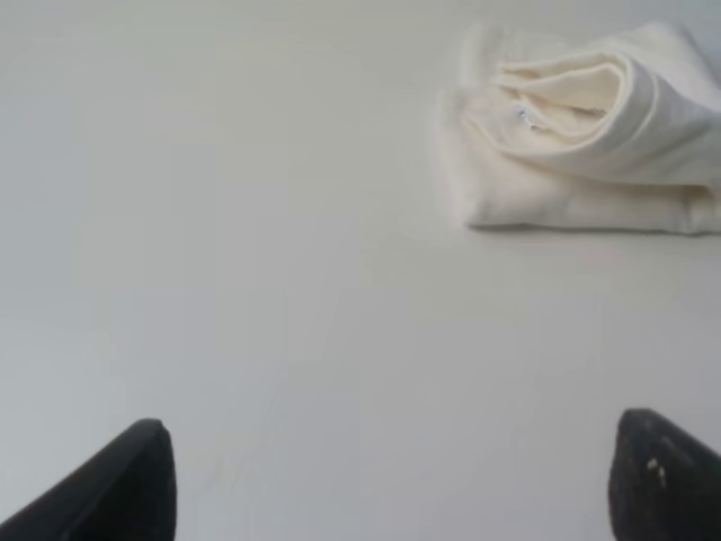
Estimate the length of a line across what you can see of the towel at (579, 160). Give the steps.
Real size ~ 12.1 cm
Edges: (579, 47), (579, 228)
Size in pixels = 228 - 47 = 181 px
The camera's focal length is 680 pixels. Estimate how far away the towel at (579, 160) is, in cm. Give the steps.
Distance from the camera = focal length * real size / size in pixels = 680 * 12.1 / 181 = 45.5 cm
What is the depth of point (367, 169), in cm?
51.0
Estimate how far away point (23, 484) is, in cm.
36.9
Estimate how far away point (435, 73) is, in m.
0.573
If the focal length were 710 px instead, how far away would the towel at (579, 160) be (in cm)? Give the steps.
Distance from the camera = focal length * real size / size in pixels = 710 * 12.1 / 181 = 47.5 cm
